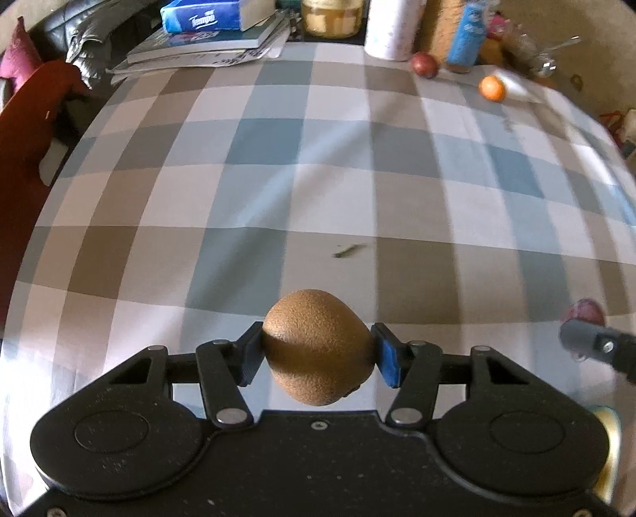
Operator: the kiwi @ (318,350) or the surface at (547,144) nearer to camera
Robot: the kiwi @ (318,350)
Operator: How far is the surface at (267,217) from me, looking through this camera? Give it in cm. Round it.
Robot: The depth is 22 cm.
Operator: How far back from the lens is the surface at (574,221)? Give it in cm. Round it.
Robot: 24 cm.
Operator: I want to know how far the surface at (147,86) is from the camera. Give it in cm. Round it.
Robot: Around 30 cm.
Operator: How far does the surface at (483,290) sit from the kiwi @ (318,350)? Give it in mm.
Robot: Estimated: 149 mm.
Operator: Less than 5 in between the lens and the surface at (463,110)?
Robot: no
